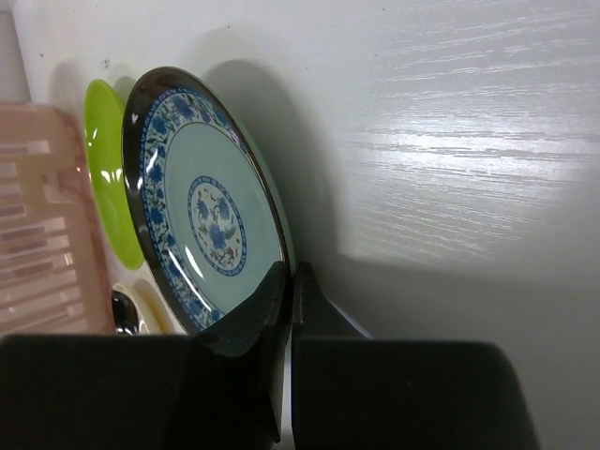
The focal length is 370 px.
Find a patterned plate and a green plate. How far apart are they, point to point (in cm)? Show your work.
Patterned plate: at (207, 213), depth: about 18.8 cm
Green plate: at (105, 107), depth: about 28.7 cm
Gap in the image plane: about 13.8 cm
Depth gap = 28.7 - 18.8 = 9.9 cm
Total distance = sqrt(gap in the image plane^2 + depth gap^2) = sqrt(13.8^2 + 9.9^2) = 17.0 cm
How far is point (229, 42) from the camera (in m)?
0.16
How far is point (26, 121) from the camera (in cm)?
39.6
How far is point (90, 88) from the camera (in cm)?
28.5
